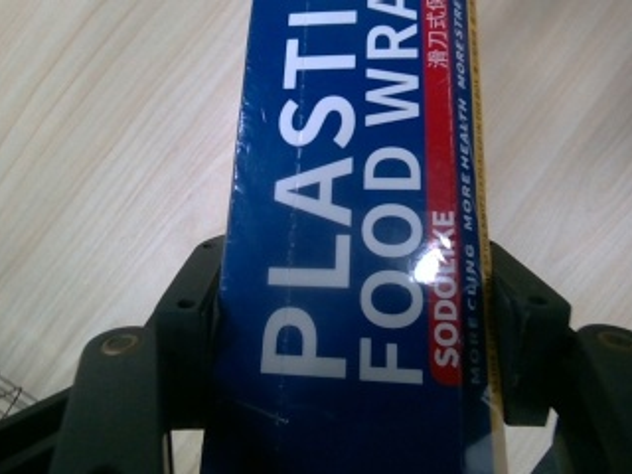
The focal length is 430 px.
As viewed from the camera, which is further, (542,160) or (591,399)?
(542,160)

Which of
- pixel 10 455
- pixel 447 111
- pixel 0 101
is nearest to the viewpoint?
pixel 10 455

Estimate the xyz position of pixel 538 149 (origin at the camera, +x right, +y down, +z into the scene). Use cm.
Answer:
(13.1, -5.2, 25.7)

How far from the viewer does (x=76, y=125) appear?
237mm

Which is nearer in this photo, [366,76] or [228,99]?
[366,76]

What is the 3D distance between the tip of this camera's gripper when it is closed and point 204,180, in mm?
153

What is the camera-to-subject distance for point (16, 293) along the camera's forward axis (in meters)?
0.240

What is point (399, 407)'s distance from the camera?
69 mm

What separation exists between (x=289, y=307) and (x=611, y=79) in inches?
10.86

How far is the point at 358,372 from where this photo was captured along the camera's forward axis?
0.072m

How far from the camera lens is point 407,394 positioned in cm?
7.0

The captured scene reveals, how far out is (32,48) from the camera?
9.15 inches

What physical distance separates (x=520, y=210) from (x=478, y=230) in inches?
7.99

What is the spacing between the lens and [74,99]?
236mm

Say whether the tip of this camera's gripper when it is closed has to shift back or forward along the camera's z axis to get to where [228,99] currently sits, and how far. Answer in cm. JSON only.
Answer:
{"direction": "forward", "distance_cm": 12.8}

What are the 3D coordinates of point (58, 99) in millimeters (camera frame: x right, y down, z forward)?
(-145, -77, 235)

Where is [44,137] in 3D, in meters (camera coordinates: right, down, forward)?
(-0.153, -0.056, 0.236)

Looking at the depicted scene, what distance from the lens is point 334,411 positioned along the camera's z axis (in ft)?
0.231

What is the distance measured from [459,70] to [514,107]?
196mm

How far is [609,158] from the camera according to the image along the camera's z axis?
0.260 meters

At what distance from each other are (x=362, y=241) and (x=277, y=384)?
0.094 feet

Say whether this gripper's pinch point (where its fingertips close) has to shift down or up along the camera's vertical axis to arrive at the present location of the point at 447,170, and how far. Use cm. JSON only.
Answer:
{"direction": "up", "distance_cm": 2.0}

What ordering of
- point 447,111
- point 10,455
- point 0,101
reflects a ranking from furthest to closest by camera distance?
point 0,101, point 447,111, point 10,455

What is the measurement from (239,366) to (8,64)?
0.829 feet

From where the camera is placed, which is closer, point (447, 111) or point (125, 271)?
point (447, 111)

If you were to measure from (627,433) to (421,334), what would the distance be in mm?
29

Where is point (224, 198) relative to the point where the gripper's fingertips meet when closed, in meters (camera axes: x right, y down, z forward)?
(-0.059, -0.030, 0.131)
